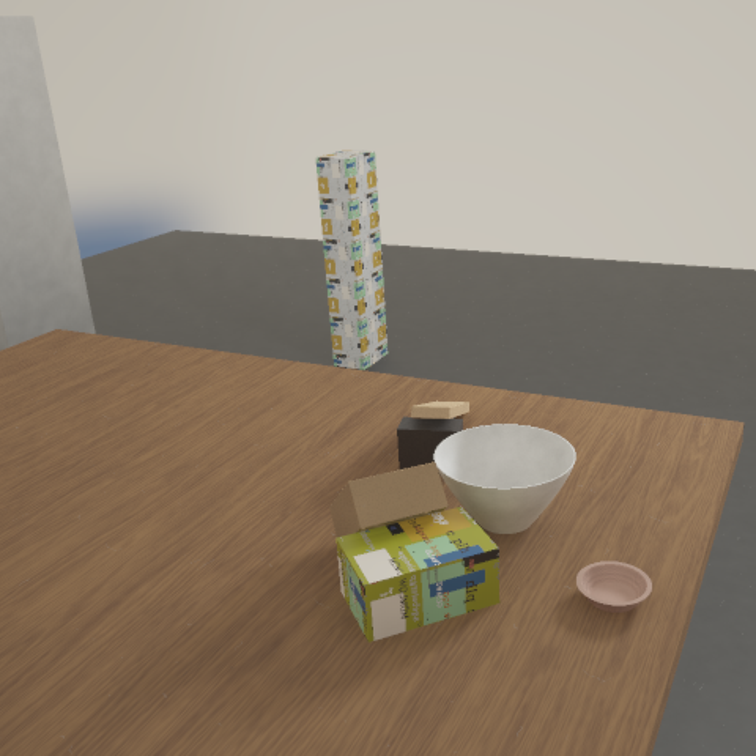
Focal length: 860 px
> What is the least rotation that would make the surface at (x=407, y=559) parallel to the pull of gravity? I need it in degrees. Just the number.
90
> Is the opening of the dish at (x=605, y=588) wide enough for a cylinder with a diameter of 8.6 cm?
no
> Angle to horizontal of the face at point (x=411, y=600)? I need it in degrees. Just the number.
90
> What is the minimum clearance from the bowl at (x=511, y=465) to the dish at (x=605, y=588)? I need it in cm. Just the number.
7.3
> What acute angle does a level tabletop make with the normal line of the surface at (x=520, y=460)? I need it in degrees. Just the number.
30
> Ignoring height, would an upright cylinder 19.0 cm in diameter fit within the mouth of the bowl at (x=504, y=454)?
no
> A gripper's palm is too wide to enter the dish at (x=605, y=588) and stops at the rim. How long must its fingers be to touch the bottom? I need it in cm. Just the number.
1.2
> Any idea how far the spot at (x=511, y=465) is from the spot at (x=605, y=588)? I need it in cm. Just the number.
18.4
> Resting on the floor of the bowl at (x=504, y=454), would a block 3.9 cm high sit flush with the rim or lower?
yes
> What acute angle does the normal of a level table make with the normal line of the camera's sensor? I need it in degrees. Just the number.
68
